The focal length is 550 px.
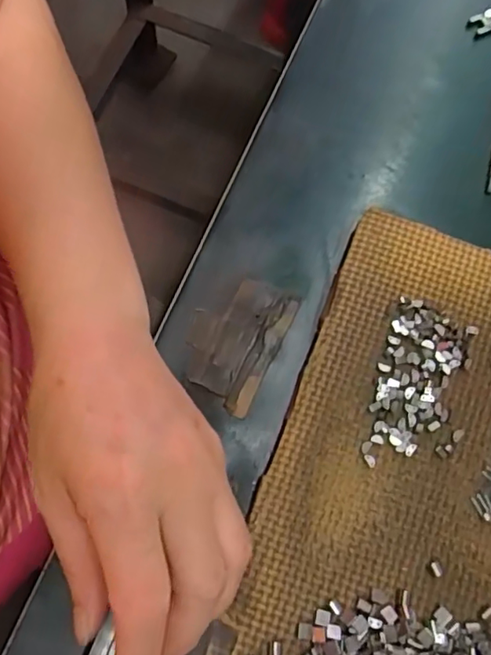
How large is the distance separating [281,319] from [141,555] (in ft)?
0.465

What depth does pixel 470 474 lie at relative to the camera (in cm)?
26.8

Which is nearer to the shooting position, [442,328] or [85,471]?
[85,471]

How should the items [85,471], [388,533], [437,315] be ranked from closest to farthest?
[85,471] → [388,533] → [437,315]

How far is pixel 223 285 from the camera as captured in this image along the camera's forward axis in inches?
11.49

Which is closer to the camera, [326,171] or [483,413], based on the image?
[483,413]

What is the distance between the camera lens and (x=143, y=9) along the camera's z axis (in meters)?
1.087

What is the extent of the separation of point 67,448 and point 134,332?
0.219ft

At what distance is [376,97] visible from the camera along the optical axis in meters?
0.336

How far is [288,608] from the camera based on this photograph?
24.3cm

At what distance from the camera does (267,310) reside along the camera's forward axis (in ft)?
0.943

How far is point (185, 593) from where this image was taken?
20.0 cm

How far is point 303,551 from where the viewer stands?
25.1 centimetres

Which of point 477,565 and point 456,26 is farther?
point 456,26

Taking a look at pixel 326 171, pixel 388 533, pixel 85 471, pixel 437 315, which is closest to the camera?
pixel 85 471

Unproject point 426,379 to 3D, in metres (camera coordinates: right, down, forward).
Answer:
(0.090, 0.026, 0.274)

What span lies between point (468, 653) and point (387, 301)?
6.50 inches

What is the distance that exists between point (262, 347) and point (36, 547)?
195 mm

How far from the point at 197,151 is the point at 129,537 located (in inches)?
44.24

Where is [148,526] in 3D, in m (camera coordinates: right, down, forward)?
(-0.034, 0.070, 0.191)

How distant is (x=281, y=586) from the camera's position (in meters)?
0.246

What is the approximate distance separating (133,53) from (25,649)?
1.236 metres

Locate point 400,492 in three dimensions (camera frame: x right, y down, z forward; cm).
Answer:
(7.4, 7.9, 26.2)
